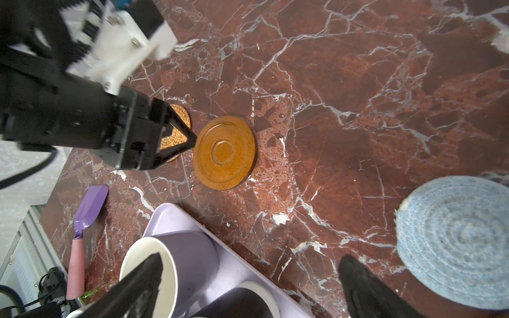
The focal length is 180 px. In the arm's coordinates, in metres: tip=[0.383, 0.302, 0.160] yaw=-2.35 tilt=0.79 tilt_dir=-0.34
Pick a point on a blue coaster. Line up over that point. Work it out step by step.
Blue coaster: at (453, 241)
Where the gripper would land: (292, 229)
Error right in the picture ≈ 0.148 m
Error up in the picture ≈ -0.005 m
Picture right, in the arm's axes = (cos(yaw), sin(yaw)) = (cos(-2.35), sin(-2.35)) = (-0.703, -0.711)
Picture up, in the arm's axes = (-sin(yaw), cos(yaw)) = (0.711, -0.703)
Move = error right × picture right + error up × picture up = 0.148 × (-0.703, -0.711) + (-0.005) × (0.711, -0.703) = (-0.108, -0.102) m
Target = tip + move = (0.383, 0.302) + (-0.108, -0.102) = (0.275, 0.200) m
Distance to move = √((-0.108)² + (-0.102)²) = 0.149 m
Lined up before the move (within 0.02 m)? 0.149 ≥ 0.02, so no
